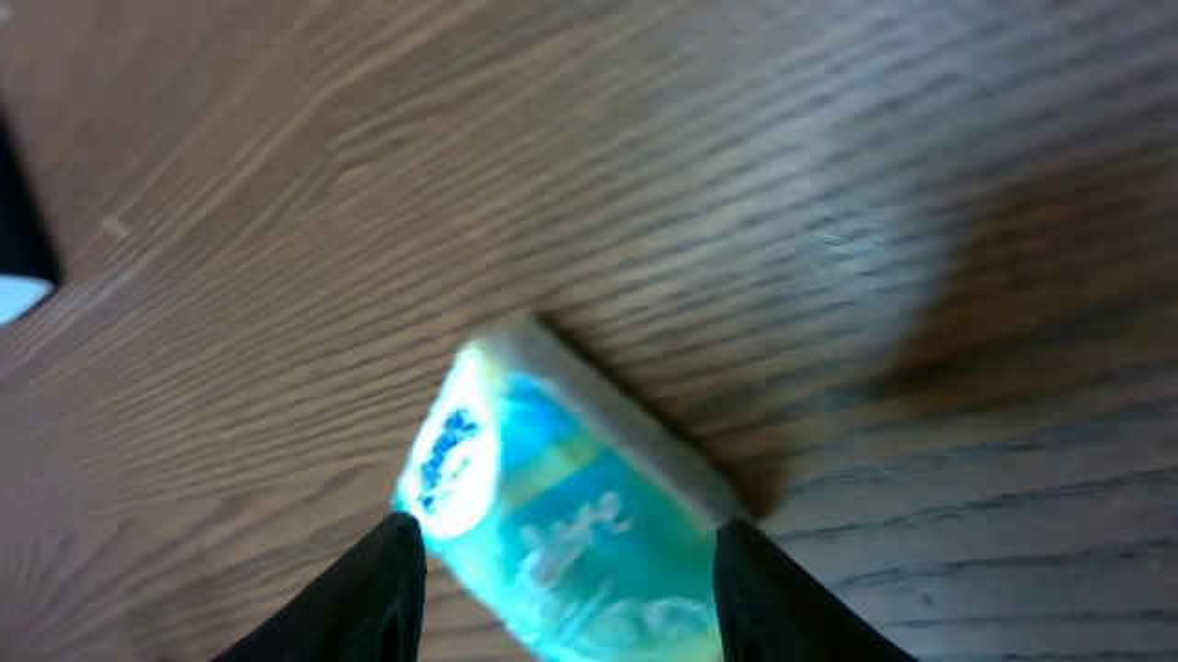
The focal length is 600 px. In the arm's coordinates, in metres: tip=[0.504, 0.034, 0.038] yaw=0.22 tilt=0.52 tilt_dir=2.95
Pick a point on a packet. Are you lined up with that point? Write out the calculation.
Packet: at (551, 506)
Going straight down, the gripper lands at: (623, 503)
Offset right in the image: about -0.013 m
Offset up in the image: about -0.002 m
Image right, in the arm's axes = (cos(yaw), sin(yaw)) = (cos(0.22), sin(0.22)) = (0.976, 0.218)
Image up, in the arm's axes = (-sin(yaw), cos(yaw)) = (-0.218, 0.976)
Move = offset right * image right + offset up * image up = -0.013 * (0.976, 0.218) + (-0.002) * (-0.218, 0.976) = (-0.012, -0.005) m
Target = tip + move = (0.504, 0.034) + (-0.012, -0.005) = (0.492, 0.029) m
Length of the move = sqrt((-0.012)^2 + (-0.005)^2) = 0.013 m
Lined up (within 0.02 m)? 0.013 < 0.02, so yes
